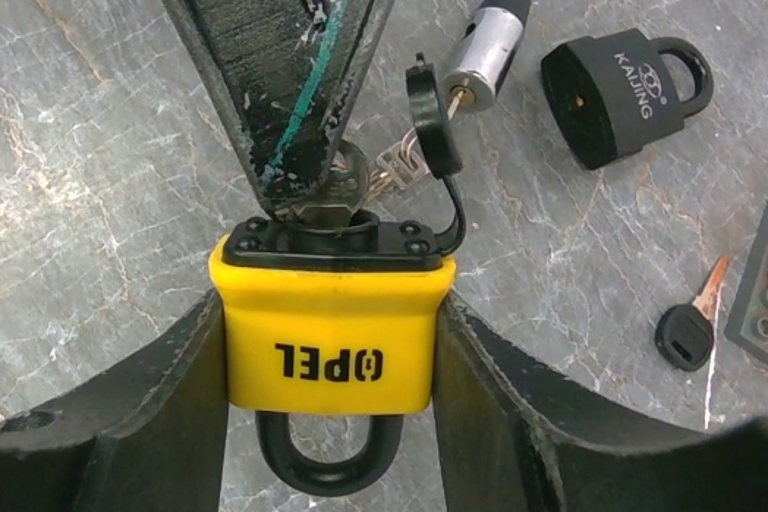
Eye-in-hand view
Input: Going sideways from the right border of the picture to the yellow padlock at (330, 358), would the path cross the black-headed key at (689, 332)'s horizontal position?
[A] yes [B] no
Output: A
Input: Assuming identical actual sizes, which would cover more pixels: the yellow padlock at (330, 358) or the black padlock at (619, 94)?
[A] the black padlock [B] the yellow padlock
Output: B
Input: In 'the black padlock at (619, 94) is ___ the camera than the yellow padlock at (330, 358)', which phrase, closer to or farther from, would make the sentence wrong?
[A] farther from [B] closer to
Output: B
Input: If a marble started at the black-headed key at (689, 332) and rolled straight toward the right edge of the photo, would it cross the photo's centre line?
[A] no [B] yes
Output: A
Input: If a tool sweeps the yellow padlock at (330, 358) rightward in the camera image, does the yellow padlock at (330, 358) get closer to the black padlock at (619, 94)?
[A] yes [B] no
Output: A
